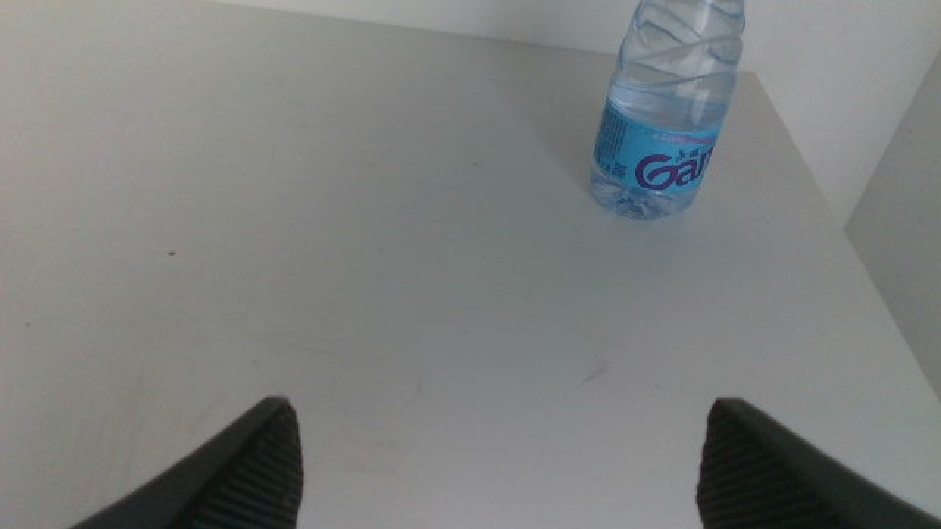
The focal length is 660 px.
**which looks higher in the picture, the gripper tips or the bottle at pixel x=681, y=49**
the bottle at pixel x=681, y=49

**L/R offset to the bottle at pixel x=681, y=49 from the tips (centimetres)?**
right by 10.1

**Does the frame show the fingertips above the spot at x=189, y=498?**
yes

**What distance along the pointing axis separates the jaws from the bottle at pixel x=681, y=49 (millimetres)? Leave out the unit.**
260

